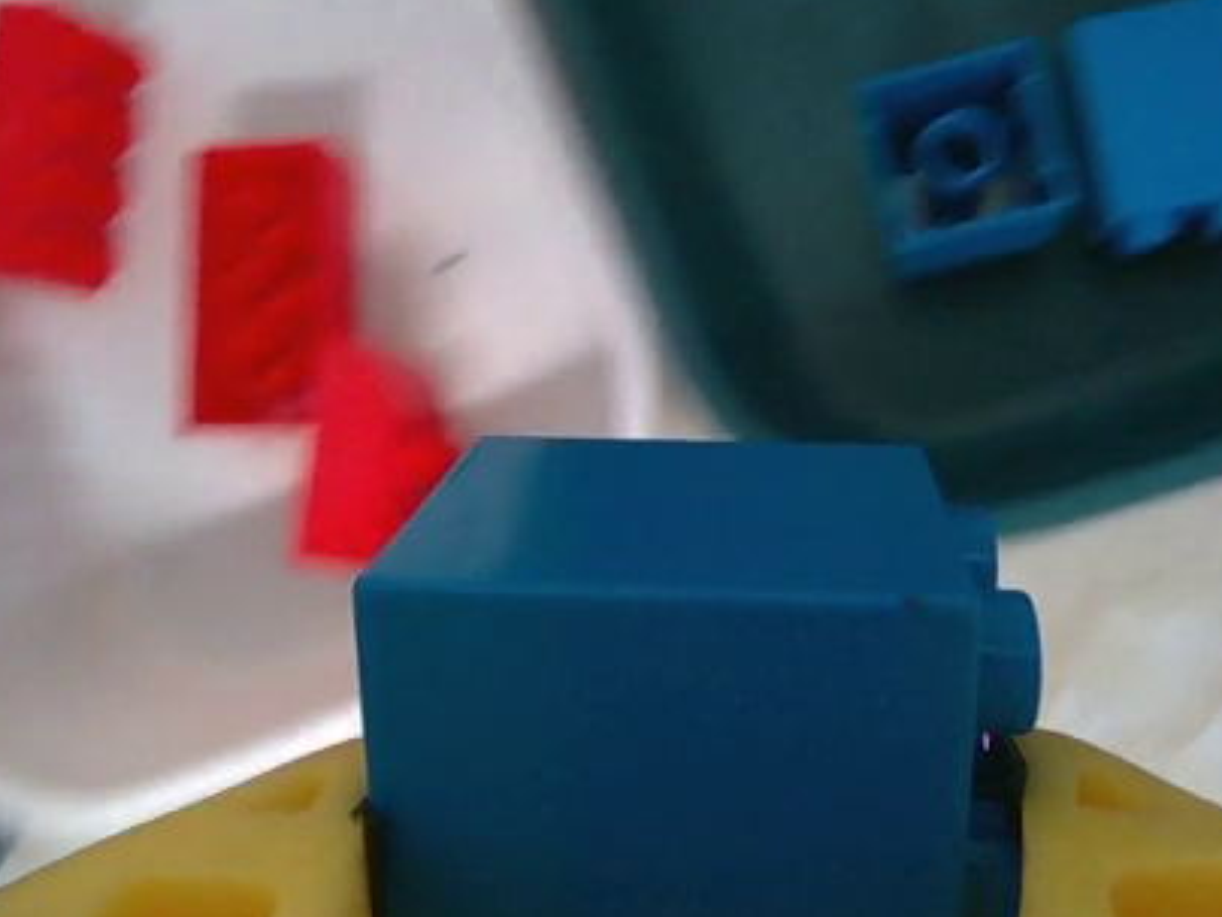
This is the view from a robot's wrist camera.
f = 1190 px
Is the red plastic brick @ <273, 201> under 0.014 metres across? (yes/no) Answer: no
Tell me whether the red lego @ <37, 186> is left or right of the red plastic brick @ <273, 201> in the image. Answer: left
